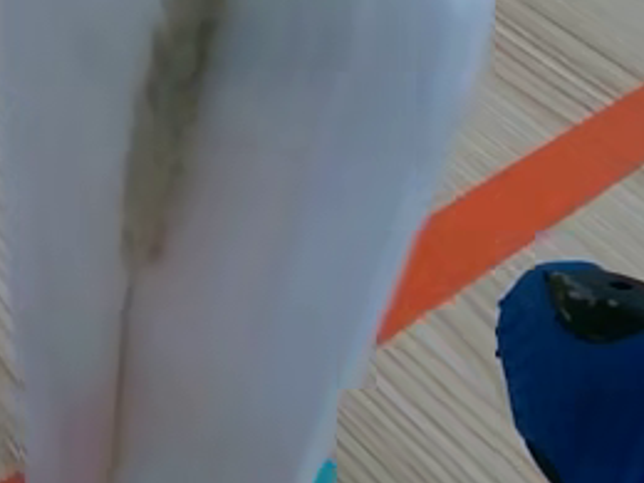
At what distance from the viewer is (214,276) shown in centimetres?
9.9

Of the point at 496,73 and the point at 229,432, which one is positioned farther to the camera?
the point at 496,73

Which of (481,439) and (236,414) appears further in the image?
(481,439)

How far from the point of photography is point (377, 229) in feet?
0.271

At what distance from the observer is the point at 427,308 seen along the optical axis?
0.722 feet

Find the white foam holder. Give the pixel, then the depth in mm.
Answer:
(206, 172), 90 mm

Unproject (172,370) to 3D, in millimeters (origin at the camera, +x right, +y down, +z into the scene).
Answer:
(-18, 15, 113)

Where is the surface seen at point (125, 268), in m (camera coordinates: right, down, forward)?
(-0.022, 0.003, 0.107)

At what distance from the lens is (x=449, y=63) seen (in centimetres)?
7.0

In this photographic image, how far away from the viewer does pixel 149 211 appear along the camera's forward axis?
0.323ft

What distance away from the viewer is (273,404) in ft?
0.346

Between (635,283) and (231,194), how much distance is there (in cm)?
4.2

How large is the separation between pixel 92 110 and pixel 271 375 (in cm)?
3.3

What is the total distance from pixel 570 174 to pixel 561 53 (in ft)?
0.167

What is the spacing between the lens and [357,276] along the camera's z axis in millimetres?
87

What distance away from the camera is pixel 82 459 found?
14.1 cm

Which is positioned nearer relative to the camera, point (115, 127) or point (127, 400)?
point (115, 127)

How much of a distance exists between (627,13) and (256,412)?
0.243m
